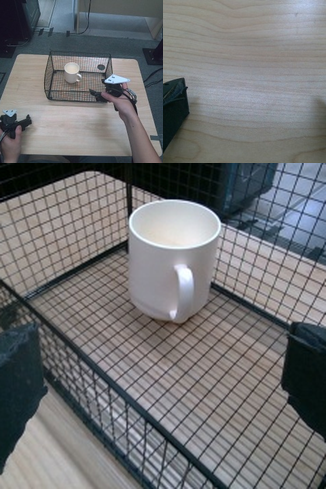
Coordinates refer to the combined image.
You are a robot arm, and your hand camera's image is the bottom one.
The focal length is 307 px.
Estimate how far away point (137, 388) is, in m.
0.26
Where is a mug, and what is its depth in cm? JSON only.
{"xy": [172, 257], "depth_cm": 24.5}
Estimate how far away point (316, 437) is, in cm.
23.0
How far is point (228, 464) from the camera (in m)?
0.22
